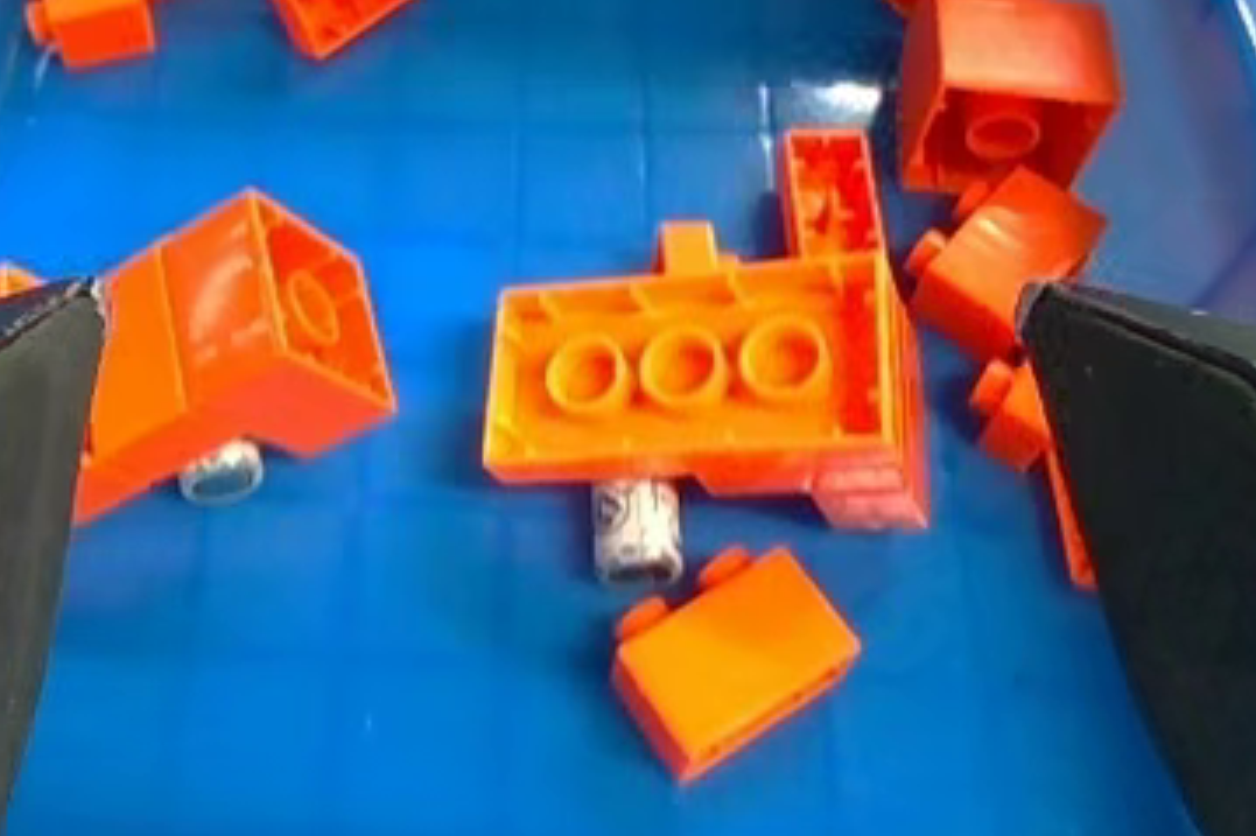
<question>Before I do anything, I need to know how wide the orange block near [715, 673] is. In metres, please.</question>
<answer>0.020 metres.</answer>
<question>Quick check: the slim silver-grey cylindrical battery near [638, 508] wider than 0.029 metres?
[A] No
[B] Yes</question>
<answer>[A]</answer>
<question>So how long's the orange block near [715, 673]?
[A] 0.055 metres
[B] 0.032 metres</question>
<answer>[B]</answer>
